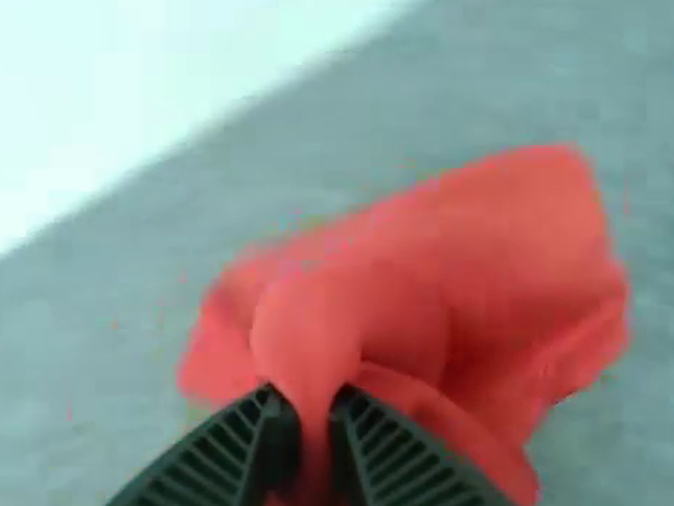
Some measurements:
which is deeper the surface at (91, 13) or the surface at (224, 499)
=> The surface at (91, 13)
At what distance from the camera does the surface at (219, 258) appear?
=> 15.8 inches
Which is nearer in depth, the surface at (3, 59) or the surface at (381, 472)?
=> The surface at (381, 472)
Need depth of the surface at (296, 95) from the camera.
=> 17.8 inches
How far does the camera sit from the surface at (667, 75)?
=> 15.8 inches
what's the real distance the surface at (219, 258) to the surface at (381, 472)
=> 12.3 inches
